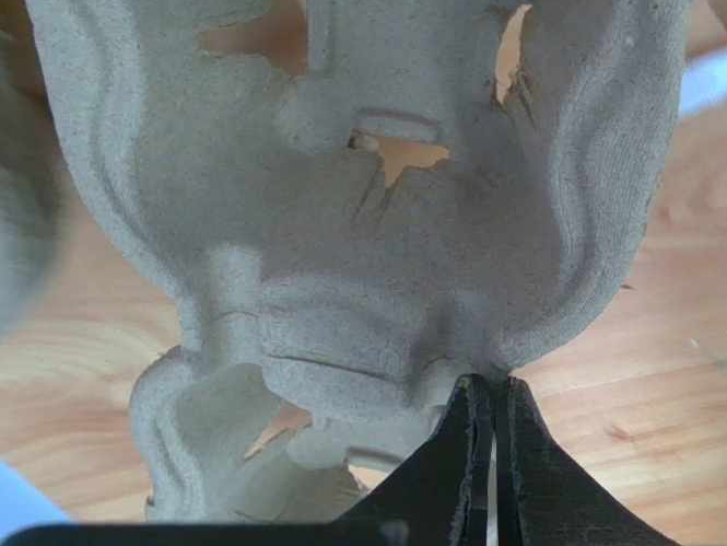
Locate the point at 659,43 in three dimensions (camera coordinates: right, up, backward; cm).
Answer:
(4.3, 3.4, -9.9)

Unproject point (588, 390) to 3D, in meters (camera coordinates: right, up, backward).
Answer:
(0.075, -0.039, -0.228)

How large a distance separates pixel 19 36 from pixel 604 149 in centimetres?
14.5

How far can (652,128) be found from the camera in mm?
107

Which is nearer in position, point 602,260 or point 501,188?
point 602,260

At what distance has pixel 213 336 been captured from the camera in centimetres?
15.5

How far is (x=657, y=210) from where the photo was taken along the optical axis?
0.615 ft

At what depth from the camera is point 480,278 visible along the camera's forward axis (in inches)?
5.54

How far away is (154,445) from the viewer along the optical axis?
16.4 cm

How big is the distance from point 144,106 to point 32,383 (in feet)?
0.518

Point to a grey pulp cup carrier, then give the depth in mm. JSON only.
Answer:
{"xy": [366, 157], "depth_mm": 170}

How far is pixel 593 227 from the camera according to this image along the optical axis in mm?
119

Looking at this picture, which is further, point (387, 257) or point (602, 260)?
point (387, 257)

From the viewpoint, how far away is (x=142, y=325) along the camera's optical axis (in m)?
0.239

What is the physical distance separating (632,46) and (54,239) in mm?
122

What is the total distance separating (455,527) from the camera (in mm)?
74

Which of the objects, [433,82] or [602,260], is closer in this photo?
[602,260]

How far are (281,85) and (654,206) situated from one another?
10.2cm
